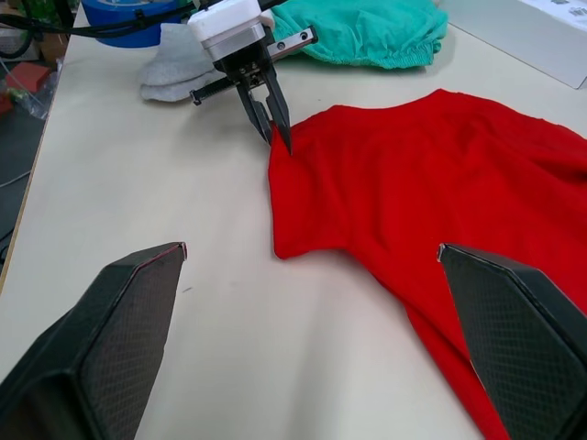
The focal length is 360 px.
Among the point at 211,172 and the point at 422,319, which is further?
the point at 211,172

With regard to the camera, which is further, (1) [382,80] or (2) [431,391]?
(1) [382,80]

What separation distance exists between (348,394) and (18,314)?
0.191 m

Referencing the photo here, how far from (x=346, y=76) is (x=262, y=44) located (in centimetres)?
18.9

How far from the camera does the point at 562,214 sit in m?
0.279

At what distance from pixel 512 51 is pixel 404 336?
48.0 cm

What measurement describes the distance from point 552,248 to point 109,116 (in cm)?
39.4

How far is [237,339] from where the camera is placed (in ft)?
0.658

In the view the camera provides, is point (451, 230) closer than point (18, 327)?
No

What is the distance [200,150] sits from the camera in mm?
311

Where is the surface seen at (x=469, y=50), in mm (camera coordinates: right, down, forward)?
(245, -233, 492)

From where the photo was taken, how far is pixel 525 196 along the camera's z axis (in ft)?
0.969

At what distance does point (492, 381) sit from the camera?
0.250 feet

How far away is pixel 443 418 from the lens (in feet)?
0.578

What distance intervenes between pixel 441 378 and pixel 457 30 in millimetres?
545

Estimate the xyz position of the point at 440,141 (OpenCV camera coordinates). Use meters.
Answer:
(0.141, -0.074, 0.341)

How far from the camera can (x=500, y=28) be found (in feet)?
1.631

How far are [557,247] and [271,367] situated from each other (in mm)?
225

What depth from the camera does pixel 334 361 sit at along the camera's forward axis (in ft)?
0.639

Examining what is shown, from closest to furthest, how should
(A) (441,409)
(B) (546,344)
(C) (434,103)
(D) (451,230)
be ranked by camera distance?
(B) (546,344), (A) (441,409), (D) (451,230), (C) (434,103)

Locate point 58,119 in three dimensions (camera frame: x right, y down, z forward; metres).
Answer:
(-0.221, -0.093, 0.335)

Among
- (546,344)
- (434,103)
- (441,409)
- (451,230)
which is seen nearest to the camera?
(546,344)

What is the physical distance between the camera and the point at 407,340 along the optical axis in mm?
204
